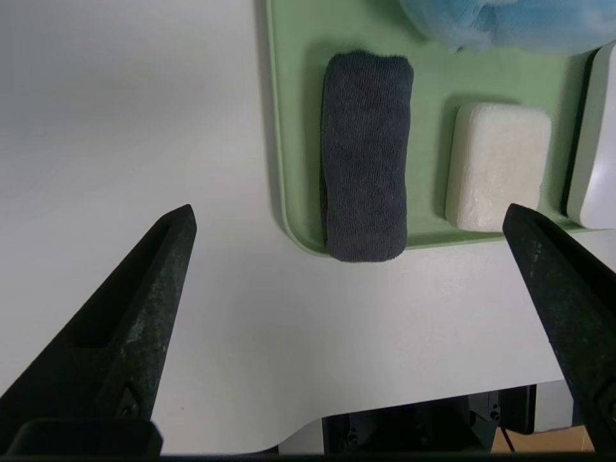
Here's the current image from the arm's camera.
<question>Hey, how wide's the towel at [366, 156] (millimeters)?</question>
<answer>52</answer>
<question>Give me a length estimate for the towel at [366, 156]. I need it in millimeters.</question>
<answer>125</answer>
<question>Find the depth of the towel at [366, 156]. I need it in millimeters.</question>
<answer>243</answer>
